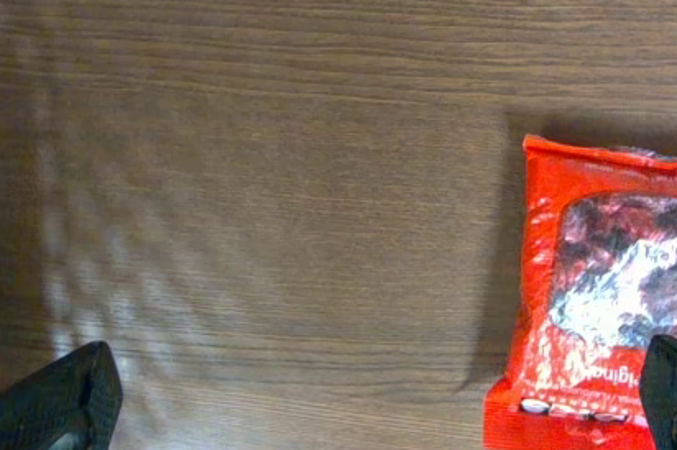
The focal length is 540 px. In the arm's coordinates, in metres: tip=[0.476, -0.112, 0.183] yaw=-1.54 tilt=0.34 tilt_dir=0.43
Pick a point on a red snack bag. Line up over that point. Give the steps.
Red snack bag: at (640, 217)
Spot straight below the gripper: (432, 190)
Gap right in the picture ≈ 0.096 m
Gap up in the picture ≈ -0.004 m
Picture right, in the arm's axes = (cos(yaw), sin(yaw)) = (cos(-1.54), sin(-1.54)) = (0.031, -1.000)
Picture up, in the arm's axes = (-sin(yaw), cos(yaw)) = (1.000, 0.031)
Move = gap right × picture right + gap up × picture up = 0.096 × (0.031, -1.000) + (-0.004) × (1.000, 0.031) = (-0.001, -0.096) m
New position = tip + move = (0.476, -0.112) + (-0.001, -0.096) = (0.475, -0.208) m
Length of the move = √((-0.001)² + (-0.096)²) = 0.096 m
Lined up already (within 0.02 m)? 0.096 ≥ 0.02, so no
